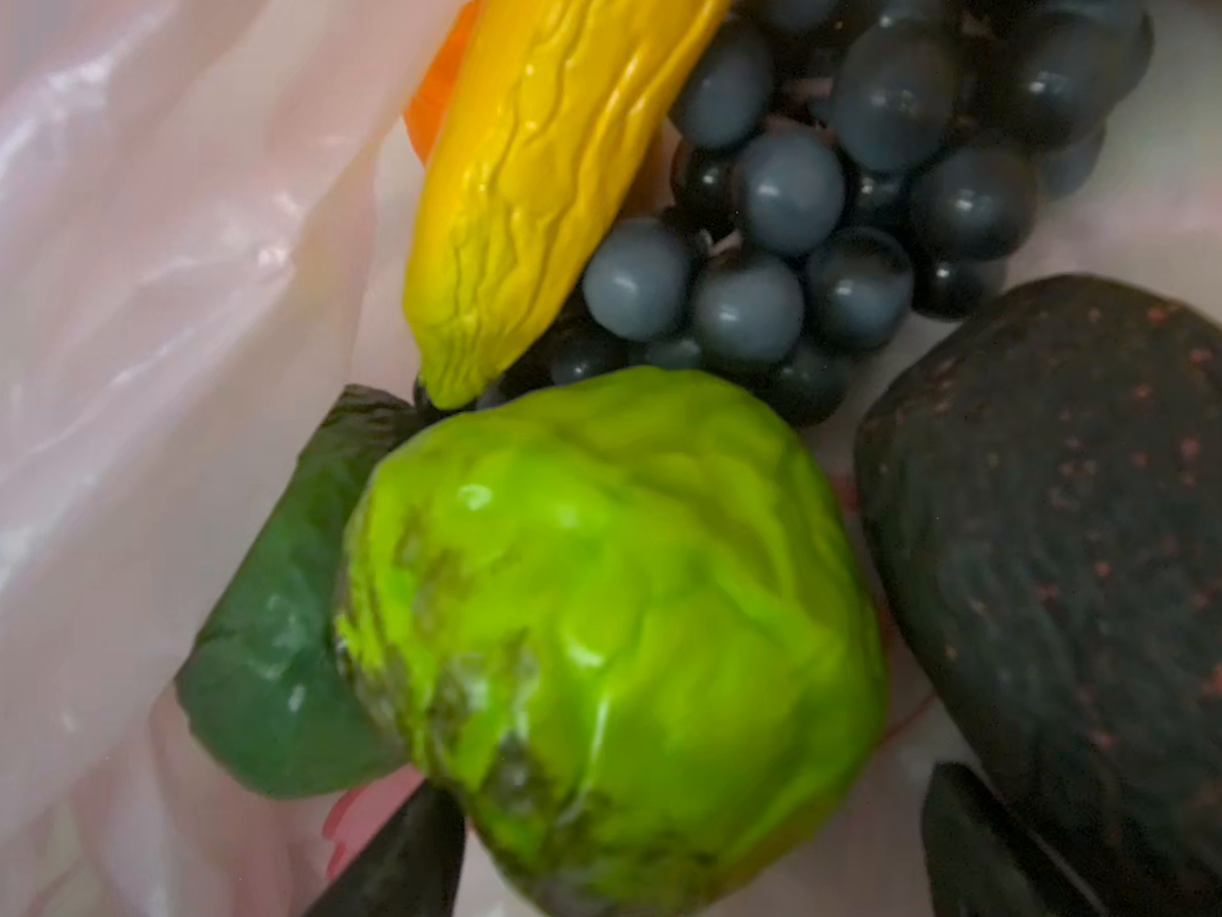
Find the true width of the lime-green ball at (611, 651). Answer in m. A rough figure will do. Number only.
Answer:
0.06
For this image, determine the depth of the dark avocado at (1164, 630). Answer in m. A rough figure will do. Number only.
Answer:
0.07
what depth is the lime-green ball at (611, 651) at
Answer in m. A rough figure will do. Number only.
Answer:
0.07
